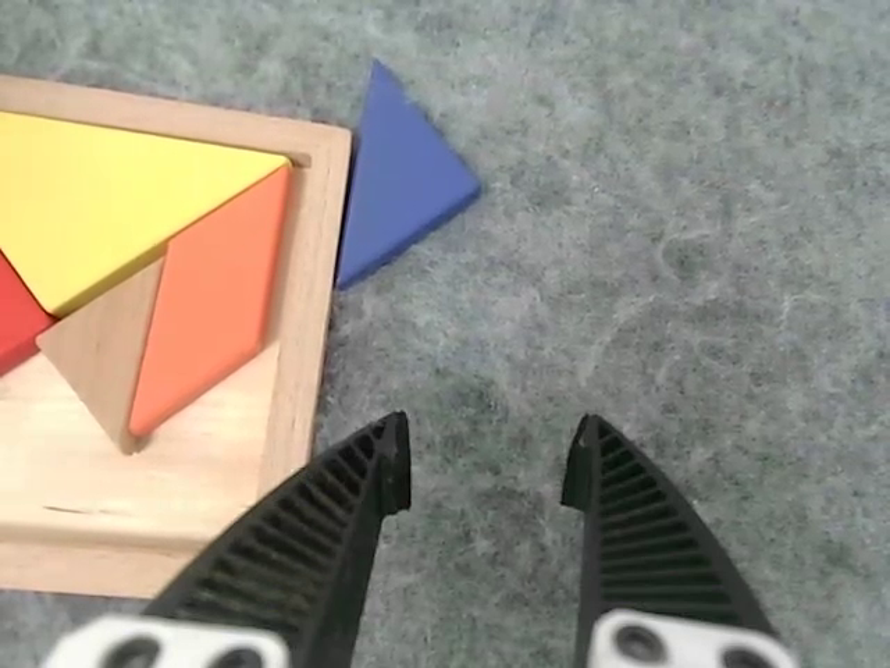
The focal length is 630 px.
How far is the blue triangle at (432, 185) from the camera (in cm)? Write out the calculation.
Physical span ≈ 3.5 cm
Opposite edges: (351, 173), (479, 193)
Span in the image = √((479 − 351)² + (193 − 173)²) = 130 px
Depth = focal length × physical span ÷ span in the image = 630 × 3.5 ÷ 130 = 17.0 cm
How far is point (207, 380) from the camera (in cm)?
15.1
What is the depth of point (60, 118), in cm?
16.1
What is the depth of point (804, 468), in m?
0.174
